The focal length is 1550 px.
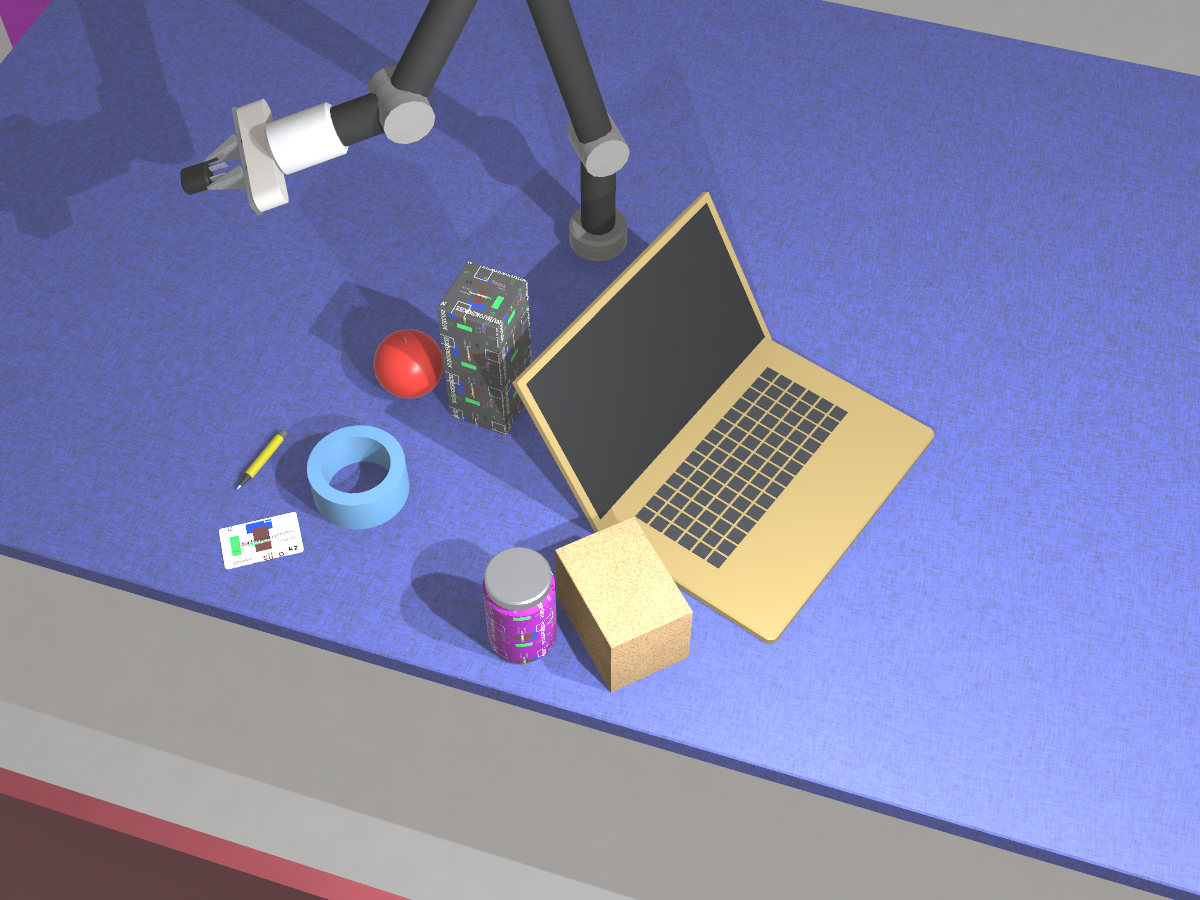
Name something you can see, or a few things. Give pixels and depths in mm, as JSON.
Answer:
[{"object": "charger", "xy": [199, 177], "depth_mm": 1623}, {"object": "laptop", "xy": [714, 430], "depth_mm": 1770}]

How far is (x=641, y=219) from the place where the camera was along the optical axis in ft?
6.503

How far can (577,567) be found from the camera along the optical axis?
156.6 centimetres

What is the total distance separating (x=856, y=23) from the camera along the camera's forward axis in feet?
7.238

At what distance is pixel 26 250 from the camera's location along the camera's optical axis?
76.81 inches

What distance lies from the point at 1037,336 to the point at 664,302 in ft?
1.583

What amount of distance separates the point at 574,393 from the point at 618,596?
9.05 inches

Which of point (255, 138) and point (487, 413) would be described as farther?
point (487, 413)

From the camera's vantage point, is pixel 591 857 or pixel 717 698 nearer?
pixel 717 698

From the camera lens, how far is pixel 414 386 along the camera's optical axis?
5.802 ft

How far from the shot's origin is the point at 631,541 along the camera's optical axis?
62.38 inches

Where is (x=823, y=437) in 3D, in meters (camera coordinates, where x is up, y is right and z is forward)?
(0.014, 0.255, 1.765)

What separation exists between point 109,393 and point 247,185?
1.196ft

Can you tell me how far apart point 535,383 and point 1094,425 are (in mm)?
668

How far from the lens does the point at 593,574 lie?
156.2 cm

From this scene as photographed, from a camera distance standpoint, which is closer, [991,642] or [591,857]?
[991,642]

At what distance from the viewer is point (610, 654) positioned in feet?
5.008

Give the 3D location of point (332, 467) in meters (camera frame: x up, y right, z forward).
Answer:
(-0.020, -0.300, 1.738)
